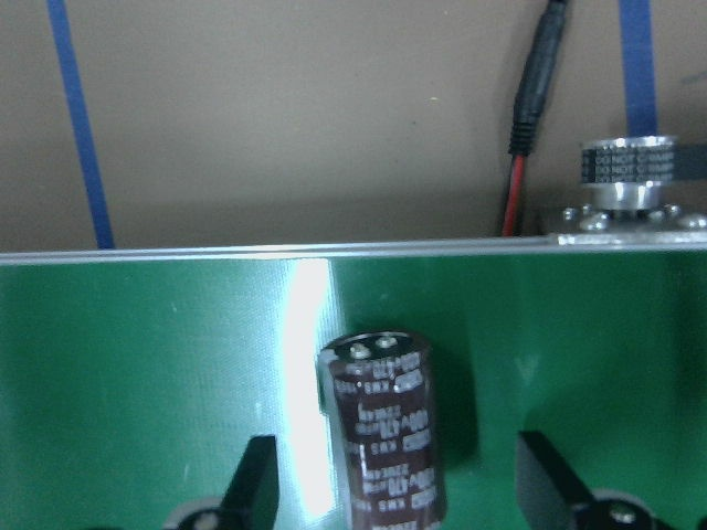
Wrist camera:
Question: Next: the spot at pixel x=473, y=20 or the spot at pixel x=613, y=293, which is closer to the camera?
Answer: the spot at pixel x=613, y=293

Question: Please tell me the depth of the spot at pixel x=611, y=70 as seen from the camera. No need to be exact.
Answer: 19 cm

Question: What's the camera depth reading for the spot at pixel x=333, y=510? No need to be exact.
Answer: 11 cm

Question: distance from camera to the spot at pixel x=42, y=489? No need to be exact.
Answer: 20 cm

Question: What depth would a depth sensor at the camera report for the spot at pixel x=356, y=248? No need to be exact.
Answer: 16 cm

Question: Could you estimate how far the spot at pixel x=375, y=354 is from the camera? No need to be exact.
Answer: 13 cm

